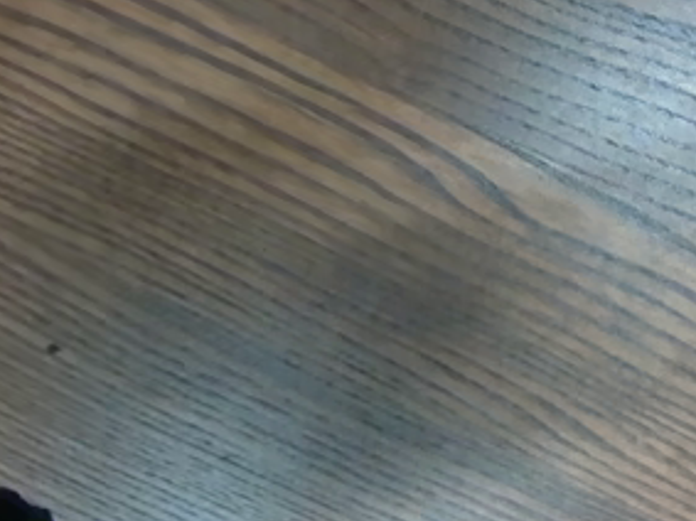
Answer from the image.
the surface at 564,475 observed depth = 21 centimetres
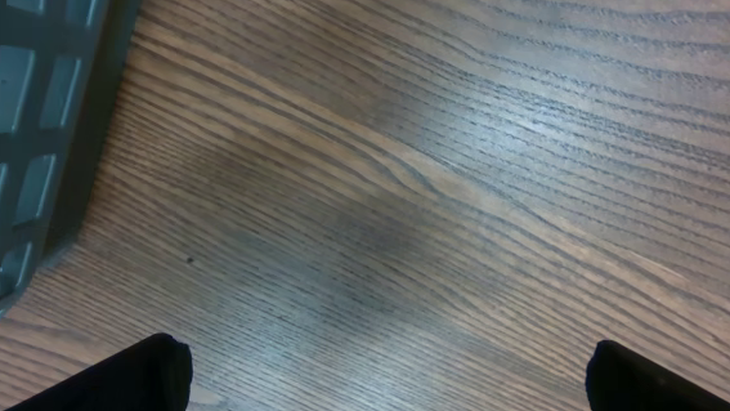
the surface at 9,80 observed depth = 13 centimetres
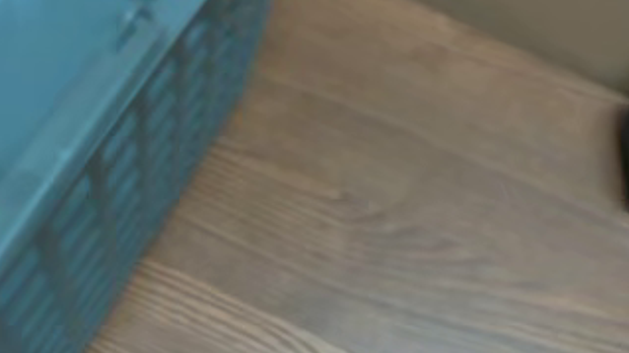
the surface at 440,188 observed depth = 55 centimetres
